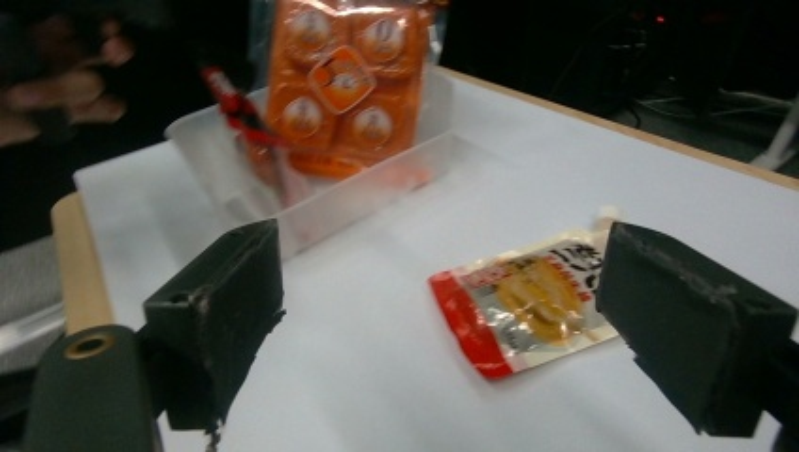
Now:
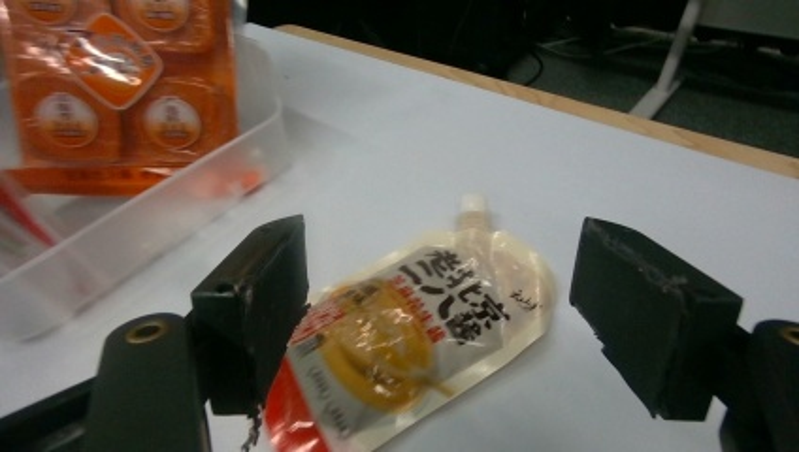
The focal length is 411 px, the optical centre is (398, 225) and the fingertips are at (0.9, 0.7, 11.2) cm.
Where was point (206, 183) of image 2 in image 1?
[393, 174]
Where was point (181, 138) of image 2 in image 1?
[376, 138]
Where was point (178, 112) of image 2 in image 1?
[378, 119]
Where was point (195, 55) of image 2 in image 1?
[397, 80]
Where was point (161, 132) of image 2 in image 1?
[362, 133]
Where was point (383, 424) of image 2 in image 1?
[544, 350]
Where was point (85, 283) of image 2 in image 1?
[310, 232]
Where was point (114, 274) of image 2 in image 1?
[325, 229]
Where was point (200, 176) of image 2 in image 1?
[391, 168]
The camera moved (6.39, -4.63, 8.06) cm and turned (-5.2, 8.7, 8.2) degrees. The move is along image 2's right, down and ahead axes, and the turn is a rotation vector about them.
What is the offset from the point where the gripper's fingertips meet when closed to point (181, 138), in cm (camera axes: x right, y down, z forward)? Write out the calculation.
Match in image 1: (376, 138)
Lens distortion: small
Corrected for the turn = (376, 138) rotated by (5.2, -8.7, -8.2) degrees = (296, 105)
Shift in x = 296 − 181 = 115 px
Pixels from centre = 296 − 398 = -102 px
Depth = (focal length × move right − pixels from centre × move ahead) ÷ shift = (411 × 6.39 − (-102) × 8.06) ÷ 115 = (2626.29 − (-822.12)) ÷ 115 = 3448.41 ÷ 115 = 30.0 cm
Right of the camera = (x − centre x) × depth ÷ focal length = (181 − 398) × 30.0 ÷ 411 = -15.8 cm
Down from the camera = (y − centre y) × depth ÷ focal length = (138 − 225) × 30.0 ÷ 411 = -6.4 cm
Offset = (right, down, depth) − fingertips = (-15.8, -6.4, 30.0) − (0.9, 0.7, 11.2) = (-16.7, -7.1, 18.8) cm
Is that point where the fingertips would close? no
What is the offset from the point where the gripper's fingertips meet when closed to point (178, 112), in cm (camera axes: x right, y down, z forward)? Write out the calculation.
Match in image 1: (378, 119)
Lens distortion: small
Corrected for the turn = (378, 119) rotated by (5.2, -8.7, -8.2) degrees = (295, 84)
Shift in x = 295 − 178 = 117 px
Pixels from centre = 295 − 398 = -103 px
Depth = (focal length × move right − pixels from centre × move ahead) ÷ shift = (411 × 6.39 − (-103) × 8.06) ÷ 117 = (2626.29 − (-830.18)) ÷ 117 = 3456.47 ÷ 117 = 29.5 cm
Right of the camera ≈ -15.9 cm
Down from the camera ≈ -8.2 cm
Offset = (right, down, depth) − fingertips = (-15.9, -8.2, 29.5) − (0.9, 0.7, 11.2) = (-16.8, -8.9, 18.3) cm
Is that point where the fingertips would close? no
